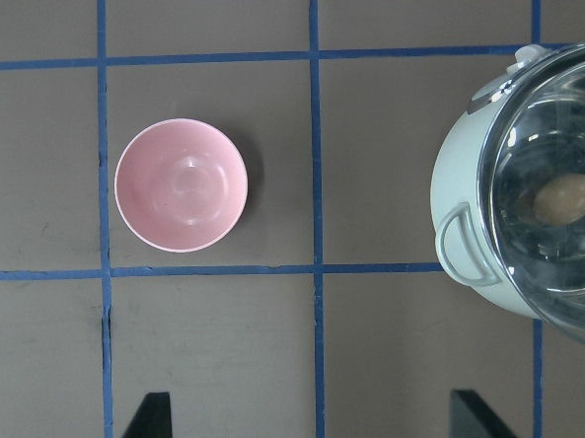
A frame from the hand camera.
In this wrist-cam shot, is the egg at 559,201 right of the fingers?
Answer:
yes
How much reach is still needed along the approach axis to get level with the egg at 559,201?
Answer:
292 millimeters
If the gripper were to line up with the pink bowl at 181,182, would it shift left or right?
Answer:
left
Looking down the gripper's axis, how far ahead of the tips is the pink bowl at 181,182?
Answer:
358 millimeters
